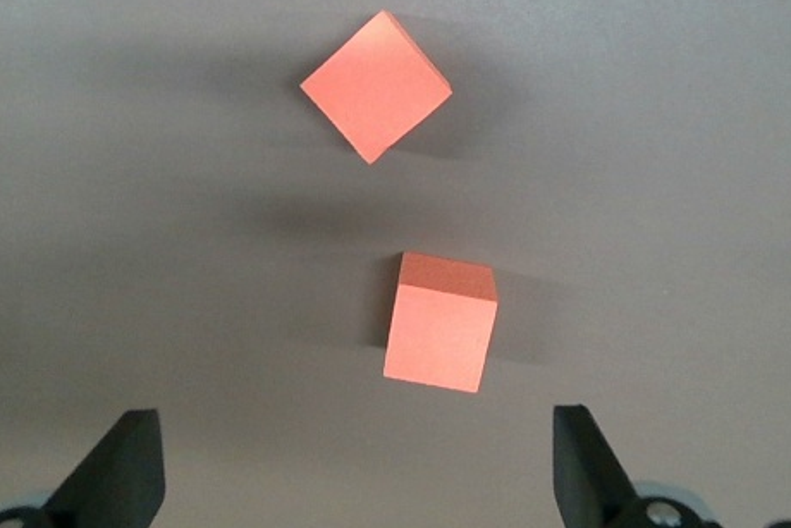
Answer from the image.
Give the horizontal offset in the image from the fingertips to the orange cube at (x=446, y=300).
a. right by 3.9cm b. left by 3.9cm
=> a. right by 3.9cm
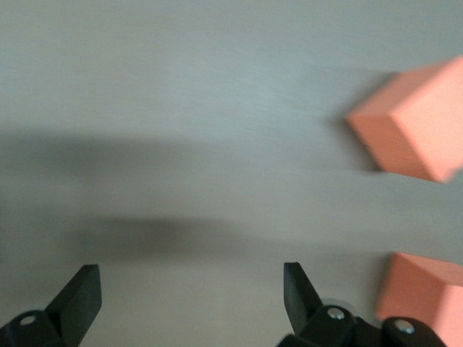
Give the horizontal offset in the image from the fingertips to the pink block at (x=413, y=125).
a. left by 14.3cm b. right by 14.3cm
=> b. right by 14.3cm
